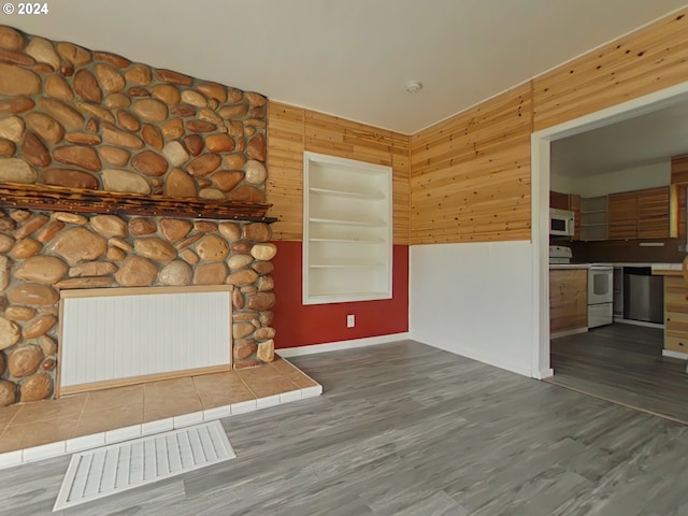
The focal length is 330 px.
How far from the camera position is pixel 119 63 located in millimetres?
2596

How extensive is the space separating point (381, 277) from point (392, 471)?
8.69ft

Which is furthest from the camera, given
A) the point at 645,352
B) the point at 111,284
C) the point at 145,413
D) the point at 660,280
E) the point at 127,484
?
the point at 660,280

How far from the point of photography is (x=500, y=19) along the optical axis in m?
2.13

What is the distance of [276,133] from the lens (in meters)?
3.30

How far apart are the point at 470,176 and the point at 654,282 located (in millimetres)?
4041

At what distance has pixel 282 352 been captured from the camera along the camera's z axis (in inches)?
133

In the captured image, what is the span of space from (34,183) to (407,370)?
3215mm

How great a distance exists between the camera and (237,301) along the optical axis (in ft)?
9.47

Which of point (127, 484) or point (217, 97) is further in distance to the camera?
point (217, 97)

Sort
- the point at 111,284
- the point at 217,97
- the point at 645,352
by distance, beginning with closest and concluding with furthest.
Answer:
the point at 111,284, the point at 217,97, the point at 645,352

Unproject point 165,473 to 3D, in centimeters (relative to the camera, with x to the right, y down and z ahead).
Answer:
(-85, 102, 158)

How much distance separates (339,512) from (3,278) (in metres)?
2.50

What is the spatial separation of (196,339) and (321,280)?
154 centimetres

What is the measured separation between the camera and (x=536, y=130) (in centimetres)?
281

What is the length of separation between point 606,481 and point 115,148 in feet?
12.0

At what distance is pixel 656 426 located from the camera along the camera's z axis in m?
2.02

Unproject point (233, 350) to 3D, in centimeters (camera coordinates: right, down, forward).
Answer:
(-96, 81, 289)

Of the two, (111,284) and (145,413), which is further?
(111,284)

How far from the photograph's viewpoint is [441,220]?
3.78 metres

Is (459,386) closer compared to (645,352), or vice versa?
(459,386)

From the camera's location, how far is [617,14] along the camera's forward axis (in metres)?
2.07

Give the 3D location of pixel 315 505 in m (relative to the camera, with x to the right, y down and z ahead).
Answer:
(-0.12, 1.04, 1.39)
